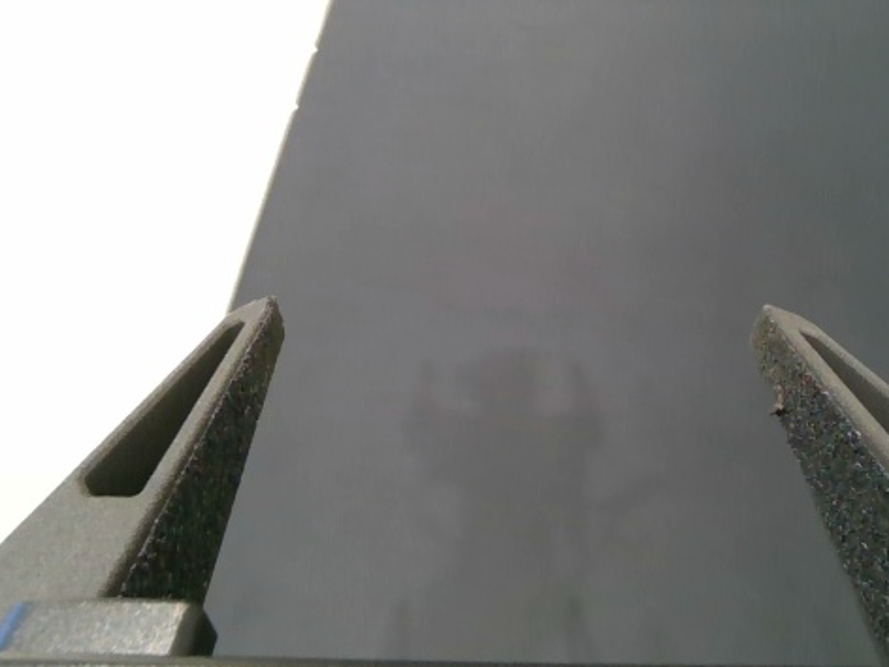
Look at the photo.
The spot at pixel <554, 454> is 0.0 inches above the tabletop.
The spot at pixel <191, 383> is 12.9 inches above the tabletop.
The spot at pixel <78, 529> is 13.5 inches above the tabletop.
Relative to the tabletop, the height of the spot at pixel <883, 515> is 12.8 inches.
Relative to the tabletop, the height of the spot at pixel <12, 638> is 13.8 inches.
